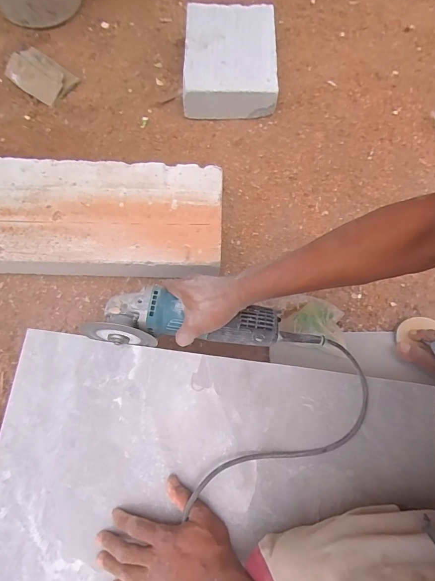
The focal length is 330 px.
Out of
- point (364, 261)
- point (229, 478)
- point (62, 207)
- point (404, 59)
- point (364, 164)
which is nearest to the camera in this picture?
point (364, 261)

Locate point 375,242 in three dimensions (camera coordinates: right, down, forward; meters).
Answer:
(0.172, -0.051, 0.367)

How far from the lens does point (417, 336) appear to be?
1.955 feet

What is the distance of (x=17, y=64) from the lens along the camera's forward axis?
0.74 metres

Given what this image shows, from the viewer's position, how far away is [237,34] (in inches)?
28.16

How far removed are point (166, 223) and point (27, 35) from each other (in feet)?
2.12

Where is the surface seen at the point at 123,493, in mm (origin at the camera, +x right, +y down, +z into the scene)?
(-125, 269, 432)

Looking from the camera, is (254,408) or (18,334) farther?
(18,334)

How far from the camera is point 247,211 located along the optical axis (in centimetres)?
68.5

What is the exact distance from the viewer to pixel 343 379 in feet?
1.57

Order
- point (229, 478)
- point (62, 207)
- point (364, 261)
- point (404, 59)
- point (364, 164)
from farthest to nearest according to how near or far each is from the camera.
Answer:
1. point (404, 59)
2. point (364, 164)
3. point (62, 207)
4. point (229, 478)
5. point (364, 261)

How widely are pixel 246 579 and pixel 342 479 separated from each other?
0.17 metres

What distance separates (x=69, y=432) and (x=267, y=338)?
29.9cm

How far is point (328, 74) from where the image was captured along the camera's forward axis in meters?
0.80

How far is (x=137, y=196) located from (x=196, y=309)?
0.915ft

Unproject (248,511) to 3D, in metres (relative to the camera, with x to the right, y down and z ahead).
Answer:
(0.041, 0.291, 0.430)

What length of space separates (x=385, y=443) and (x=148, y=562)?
34.1cm

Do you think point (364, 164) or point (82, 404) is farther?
point (364, 164)

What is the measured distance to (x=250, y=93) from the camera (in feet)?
2.25

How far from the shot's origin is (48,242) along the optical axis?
55.6cm

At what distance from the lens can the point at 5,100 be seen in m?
0.74

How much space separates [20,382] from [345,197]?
26.50 inches

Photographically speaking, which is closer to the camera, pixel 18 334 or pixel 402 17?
pixel 18 334
